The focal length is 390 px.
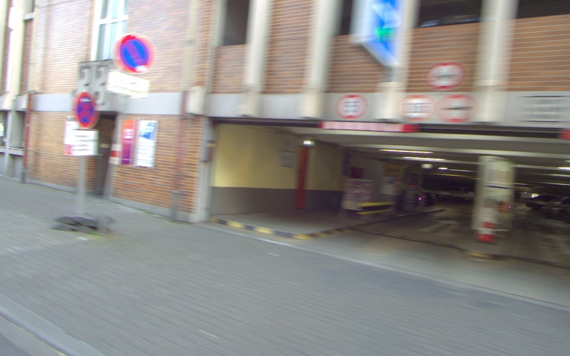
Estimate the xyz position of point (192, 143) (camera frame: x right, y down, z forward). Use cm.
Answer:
(-192, -69, 798)

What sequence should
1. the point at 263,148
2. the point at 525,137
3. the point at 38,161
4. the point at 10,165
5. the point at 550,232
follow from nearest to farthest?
the point at 525,137 → the point at 263,148 → the point at 38,161 → the point at 10,165 → the point at 550,232

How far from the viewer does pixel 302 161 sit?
13.0 meters

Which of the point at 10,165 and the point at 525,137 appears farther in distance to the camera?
the point at 10,165

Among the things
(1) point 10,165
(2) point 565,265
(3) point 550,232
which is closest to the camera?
(2) point 565,265

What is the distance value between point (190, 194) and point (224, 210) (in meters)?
1.27

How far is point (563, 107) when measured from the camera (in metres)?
4.84

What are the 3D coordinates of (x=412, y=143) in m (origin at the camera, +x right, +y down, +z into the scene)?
(3.16, -0.82, 9.65)

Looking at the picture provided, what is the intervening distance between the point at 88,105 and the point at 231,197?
3.81 m

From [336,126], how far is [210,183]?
3238mm

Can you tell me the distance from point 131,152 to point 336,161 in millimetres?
7590

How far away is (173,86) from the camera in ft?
27.3

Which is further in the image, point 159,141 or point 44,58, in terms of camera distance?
point 44,58

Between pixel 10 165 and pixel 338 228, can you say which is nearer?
pixel 338 228

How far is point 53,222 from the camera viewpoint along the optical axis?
6.98 meters

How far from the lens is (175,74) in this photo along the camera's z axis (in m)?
8.31

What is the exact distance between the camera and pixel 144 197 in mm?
8693

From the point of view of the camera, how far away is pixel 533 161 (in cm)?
1084

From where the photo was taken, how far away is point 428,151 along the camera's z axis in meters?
10.7

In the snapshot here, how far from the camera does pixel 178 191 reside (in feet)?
25.9

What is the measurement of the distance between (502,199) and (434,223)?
371 cm

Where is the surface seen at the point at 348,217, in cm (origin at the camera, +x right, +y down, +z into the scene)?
(193, 116, 1182)

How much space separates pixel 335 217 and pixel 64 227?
715cm
